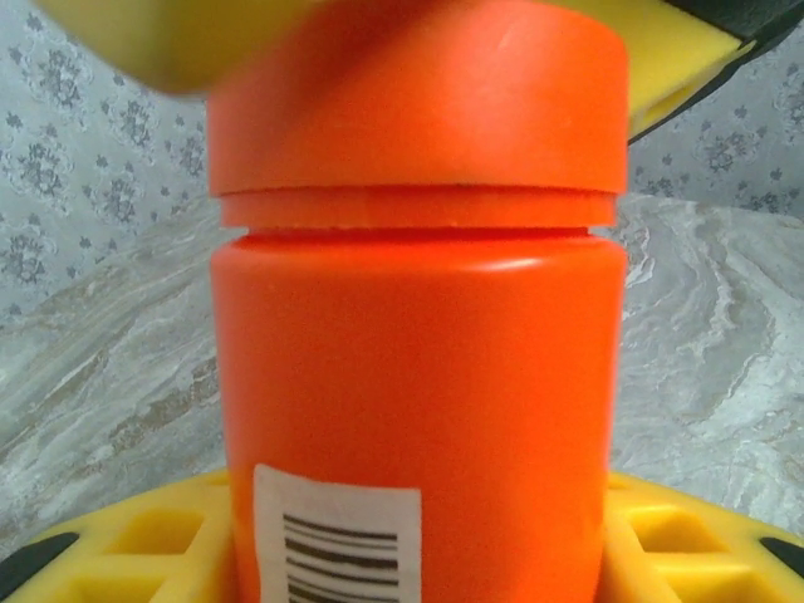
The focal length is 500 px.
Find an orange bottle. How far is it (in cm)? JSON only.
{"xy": [417, 160], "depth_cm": 4.4}
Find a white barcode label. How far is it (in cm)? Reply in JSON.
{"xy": [336, 543], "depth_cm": 5.2}
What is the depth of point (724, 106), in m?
0.543
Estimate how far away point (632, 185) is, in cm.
63.5
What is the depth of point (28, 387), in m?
0.387
